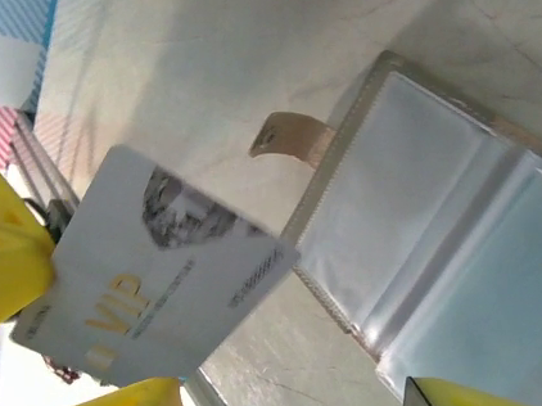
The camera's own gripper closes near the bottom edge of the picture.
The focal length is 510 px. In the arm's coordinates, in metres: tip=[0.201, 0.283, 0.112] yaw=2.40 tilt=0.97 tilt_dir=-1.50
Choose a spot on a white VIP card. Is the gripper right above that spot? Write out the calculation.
White VIP card: at (157, 270)
Spot straight below the gripper: (510, 353)
Offset right in the picture ≈ -0.053 m
Offset up in the picture ≈ 0.026 m
Picture right, in the arm's axes = (cos(yaw), sin(yaw)) = (cos(2.40), sin(2.40)) = (-0.737, 0.675)
Picture up, in the arm's axes = (-sin(yaw), cos(yaw)) = (-0.675, -0.737)
Move = offset right × picture right + offset up × picture up = -0.053 × (-0.737, 0.675) + 0.026 × (-0.675, -0.737) = (0.022, -0.055) m
Goal = tip + move = (0.201, 0.283) + (0.022, -0.055) = (0.223, 0.228) m
Distance to move = √(0.022² + (-0.055)²) = 0.059 m
Lined up (within 0.02 m)? 0.059 ≥ 0.02, so no
